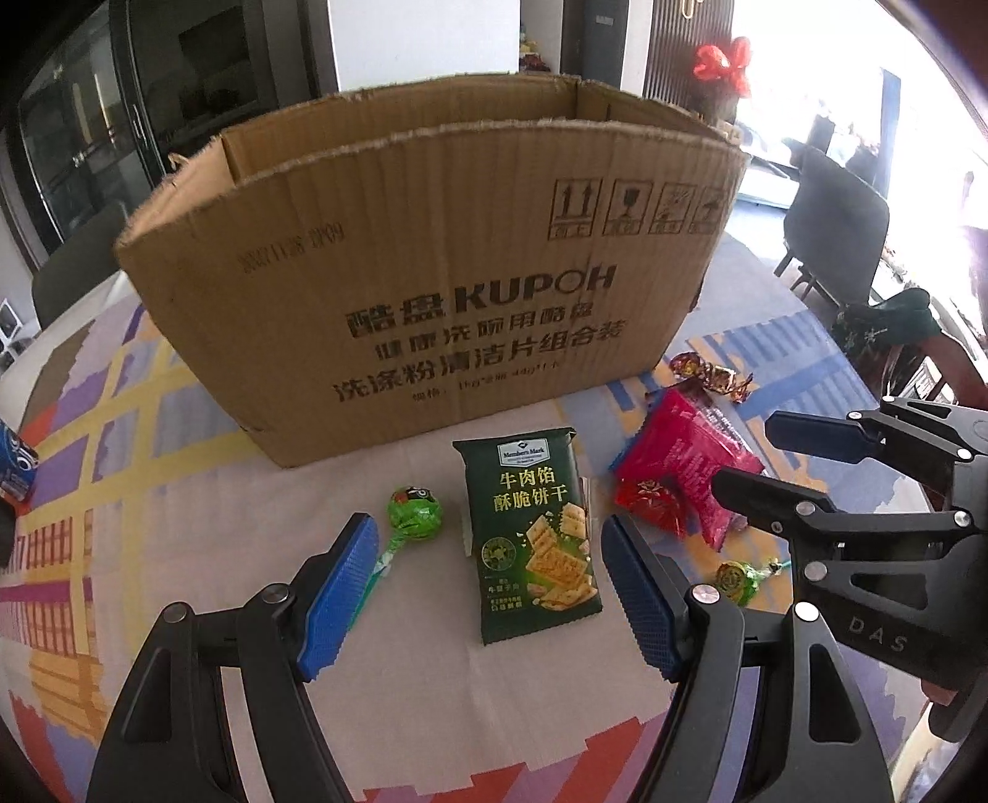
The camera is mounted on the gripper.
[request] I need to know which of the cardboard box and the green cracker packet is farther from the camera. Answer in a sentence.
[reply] Of the cardboard box and the green cracker packet, the camera is farther from the green cracker packet.
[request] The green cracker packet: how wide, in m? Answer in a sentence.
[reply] A gripper closing on the green cracker packet needs an opening of about 0.047 metres.
